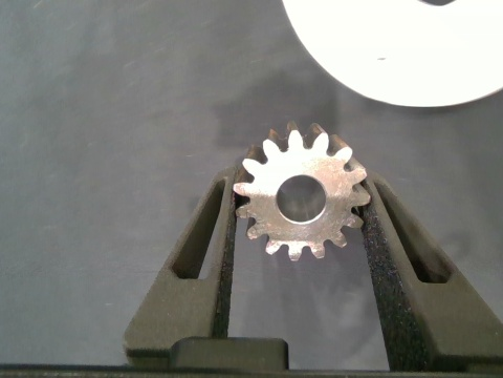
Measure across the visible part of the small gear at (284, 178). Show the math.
Physical span ≈ 3.8 cm
Edge pixels: (249, 148), (341, 229)
Span in the image = sqrt((341 - 249)^2 + (229 - 148)^2) = 123 px
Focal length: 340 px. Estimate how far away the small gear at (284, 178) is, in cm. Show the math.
Depth = focal length * physical span / span in the image = 340 * 3.8 / 123 = 10.5 cm
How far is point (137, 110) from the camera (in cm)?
16.8
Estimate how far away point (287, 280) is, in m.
0.19
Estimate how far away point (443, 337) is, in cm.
6.5
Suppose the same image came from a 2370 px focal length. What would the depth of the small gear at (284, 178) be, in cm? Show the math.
Depth = focal length * physical span / span in the image = 2370 * 3.8 / 123 = 73.2 cm
